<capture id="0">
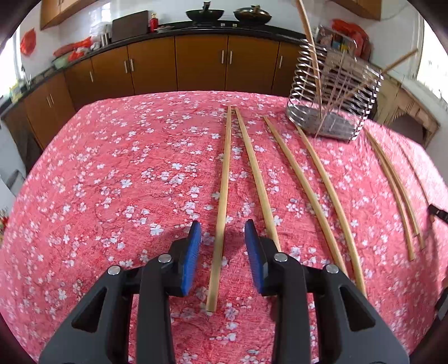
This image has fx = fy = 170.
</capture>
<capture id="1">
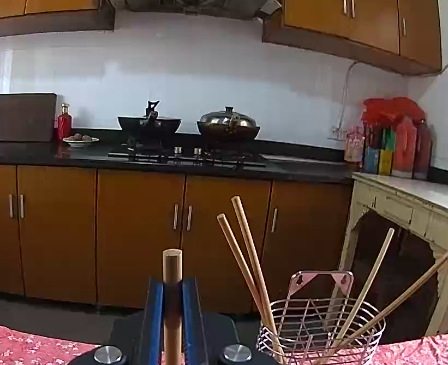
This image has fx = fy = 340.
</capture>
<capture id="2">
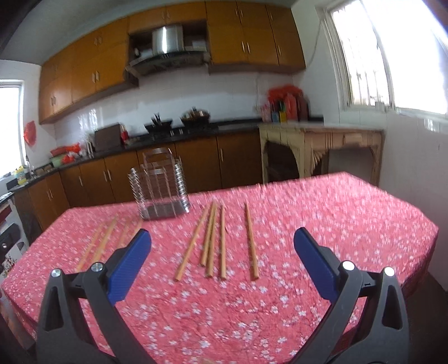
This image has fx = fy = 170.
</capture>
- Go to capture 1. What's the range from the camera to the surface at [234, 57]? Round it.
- The camera is separated from the surface at [234, 57] by 74 inches.
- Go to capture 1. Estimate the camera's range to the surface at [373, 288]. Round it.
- The camera is separated from the surface at [373, 288] by 48 inches.
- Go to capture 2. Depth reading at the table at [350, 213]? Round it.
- Relative to the camera, the table at [350, 213] sits at a depth of 14 inches.
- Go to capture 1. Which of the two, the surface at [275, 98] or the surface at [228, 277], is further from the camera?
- Depth comparison of the surface at [275, 98] and the surface at [228, 277]: the farther is the surface at [275, 98].
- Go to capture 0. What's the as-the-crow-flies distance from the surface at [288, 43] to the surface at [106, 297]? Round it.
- A straight line from the surface at [288, 43] to the surface at [106, 297] would be 57 inches long.
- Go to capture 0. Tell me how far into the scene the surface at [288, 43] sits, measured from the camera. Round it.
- The surface at [288, 43] has a depth from the camera of 35 inches.
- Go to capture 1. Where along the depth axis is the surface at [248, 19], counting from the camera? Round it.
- Looking through the camera, the surface at [248, 19] is about 73 inches away.
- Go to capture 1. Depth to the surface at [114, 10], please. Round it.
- Measured from the camera, the surface at [114, 10] is 66 inches away.
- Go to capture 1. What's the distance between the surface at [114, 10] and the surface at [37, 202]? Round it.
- The estimated distance from the surface at [37, 202] to the surface at [114, 10] is 45 inches.
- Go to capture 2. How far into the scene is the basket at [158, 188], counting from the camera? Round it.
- The camera is separated from the basket at [158, 188] by 16 inches.
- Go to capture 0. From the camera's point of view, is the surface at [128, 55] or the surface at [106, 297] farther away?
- Between the surface at [128, 55] and the surface at [106, 297], the one that lies farther from the camera is the surface at [128, 55].
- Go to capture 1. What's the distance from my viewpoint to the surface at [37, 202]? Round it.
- The camera's distance to the surface at [37, 202] comes out to 52 inches.
